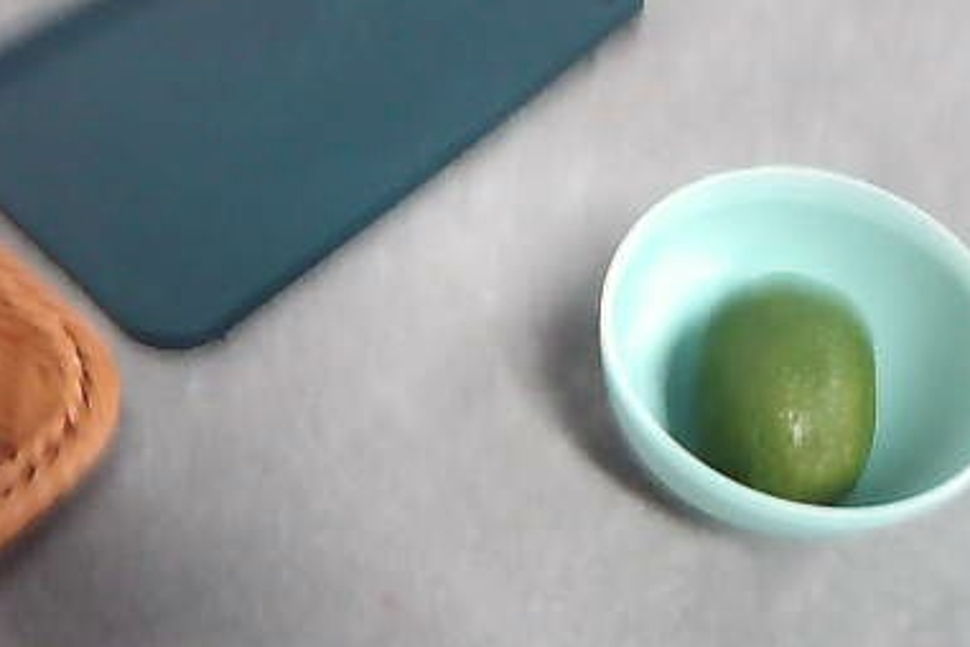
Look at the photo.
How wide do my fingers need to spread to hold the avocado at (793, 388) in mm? 51mm.
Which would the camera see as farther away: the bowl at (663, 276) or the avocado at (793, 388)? The bowl.
